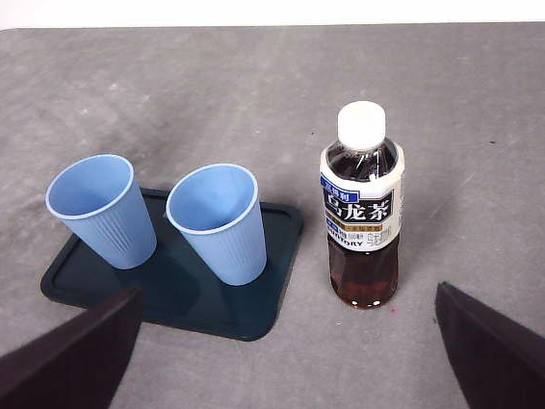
(1) Range to pixel (78, 191)?
a) 180 mm
b) 115 mm
c) 283 mm
d) 444 mm
Solution: d
(2) Let me know the depth of the tray at (252, 317).
a) 247 mm
b) 415 mm
Solution: b
(3) I'm trying to tell which is farther from the camera, pixel (296, 309) or pixel (457, 335).
a) pixel (296, 309)
b) pixel (457, 335)
Solution: a
(4) Looking at this photo, what's the depth of pixel (338, 379)?
a) 781 mm
b) 370 mm
Solution: b
(5) Range to pixel (193, 217)?
a) 245 mm
b) 414 mm
c) 1179 mm
d) 698 mm
Solution: b
(6) need distance pixel (338, 379) to the tray at (252, 317)
a) 154 mm
b) 96 mm
Solution: b
